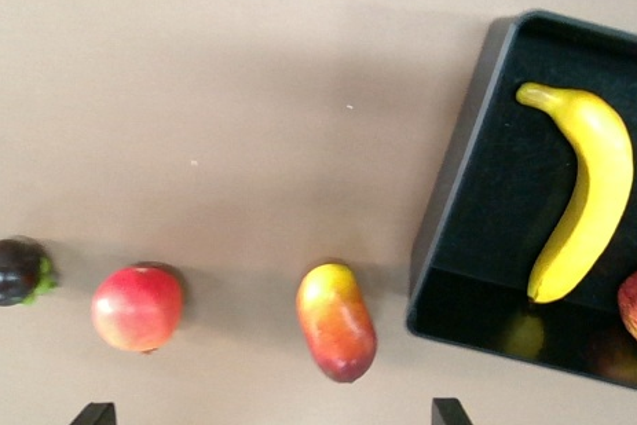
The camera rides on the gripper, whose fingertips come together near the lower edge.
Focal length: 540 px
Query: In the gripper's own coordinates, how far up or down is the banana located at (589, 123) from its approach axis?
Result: Up: 107 mm.
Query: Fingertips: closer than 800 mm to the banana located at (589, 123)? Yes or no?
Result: Yes.
